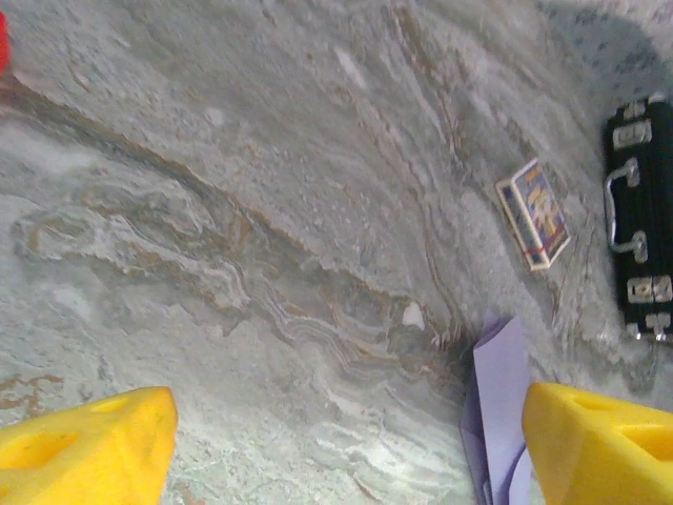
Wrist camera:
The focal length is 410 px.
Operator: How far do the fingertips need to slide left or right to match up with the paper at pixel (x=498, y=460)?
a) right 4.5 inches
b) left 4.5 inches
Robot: a
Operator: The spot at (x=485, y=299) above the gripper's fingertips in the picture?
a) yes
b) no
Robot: a
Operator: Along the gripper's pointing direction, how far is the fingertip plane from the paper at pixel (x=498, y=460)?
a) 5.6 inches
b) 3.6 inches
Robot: a
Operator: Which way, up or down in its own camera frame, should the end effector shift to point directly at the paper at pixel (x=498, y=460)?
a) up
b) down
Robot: b
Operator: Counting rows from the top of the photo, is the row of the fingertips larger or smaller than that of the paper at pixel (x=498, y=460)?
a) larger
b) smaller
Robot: b
